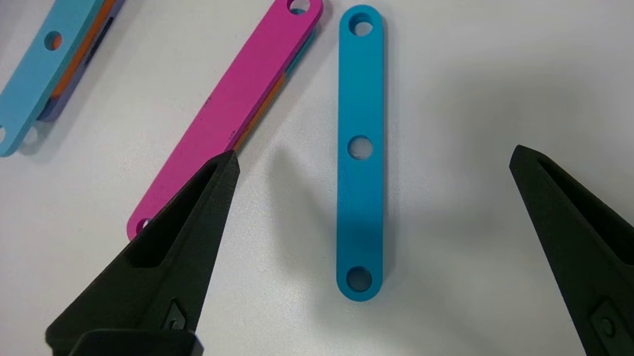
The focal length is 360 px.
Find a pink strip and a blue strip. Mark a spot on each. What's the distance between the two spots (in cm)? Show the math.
Pink strip: at (280, 34), depth: about 14.4 cm
Blue strip: at (360, 79), depth: about 14.1 cm
Gap in the image plane: about 3.7 cm
Depth gap = 14.4 - 14.1 = 0.3 cm
Straight-line distance = sqrt(gap in the image plane^2 + depth gap^2) = sqrt(3.7^2 + 0.3^2) = 3.7 cm
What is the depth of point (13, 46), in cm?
17.7
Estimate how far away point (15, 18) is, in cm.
17.9
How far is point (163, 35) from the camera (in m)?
0.165
